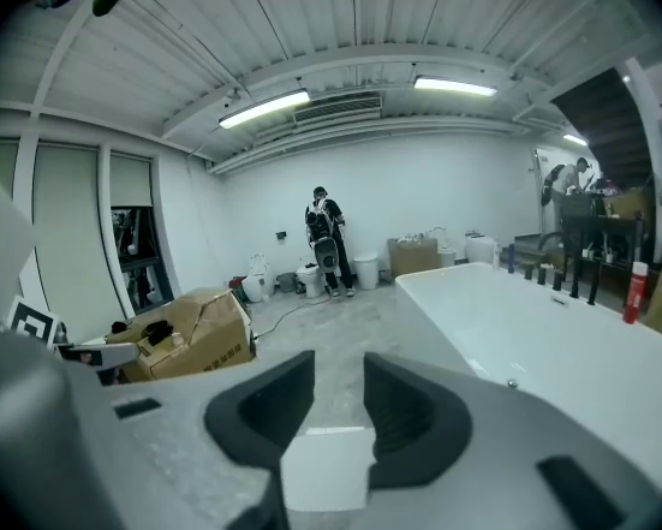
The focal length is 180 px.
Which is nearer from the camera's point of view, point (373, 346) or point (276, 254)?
point (373, 346)

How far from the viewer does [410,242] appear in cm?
233.6

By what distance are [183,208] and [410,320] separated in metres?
3.187

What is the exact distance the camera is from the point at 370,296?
2.403m

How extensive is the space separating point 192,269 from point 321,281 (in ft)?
6.499

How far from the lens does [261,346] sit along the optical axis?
63.55 inches

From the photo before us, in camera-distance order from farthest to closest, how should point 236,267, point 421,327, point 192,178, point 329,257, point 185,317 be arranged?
1. point 236,267
2. point 192,178
3. point 329,257
4. point 185,317
5. point 421,327

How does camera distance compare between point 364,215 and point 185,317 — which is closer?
point 185,317

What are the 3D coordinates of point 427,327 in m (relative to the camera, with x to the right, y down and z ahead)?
(0.401, 0.263, 0.678)

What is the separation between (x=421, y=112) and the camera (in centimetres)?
240.5

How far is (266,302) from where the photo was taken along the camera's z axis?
9.407 feet

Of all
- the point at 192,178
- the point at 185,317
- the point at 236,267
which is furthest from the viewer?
the point at 236,267

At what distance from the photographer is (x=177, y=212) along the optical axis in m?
2.146

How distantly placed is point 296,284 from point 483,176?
162.00 inches

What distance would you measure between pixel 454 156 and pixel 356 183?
6.380 ft

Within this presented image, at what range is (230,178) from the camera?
124.25 inches

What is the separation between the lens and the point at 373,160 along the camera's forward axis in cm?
283.3

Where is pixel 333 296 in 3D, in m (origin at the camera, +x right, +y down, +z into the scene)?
(0.032, 0.460, 2.631)

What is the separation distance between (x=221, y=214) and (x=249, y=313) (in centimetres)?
254.0

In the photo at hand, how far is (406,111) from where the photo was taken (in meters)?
2.409

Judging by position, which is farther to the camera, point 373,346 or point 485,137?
point 485,137

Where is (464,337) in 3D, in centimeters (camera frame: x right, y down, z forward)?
(91.3, 50.0, 101.8)

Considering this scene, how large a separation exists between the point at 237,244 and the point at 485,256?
4528 mm
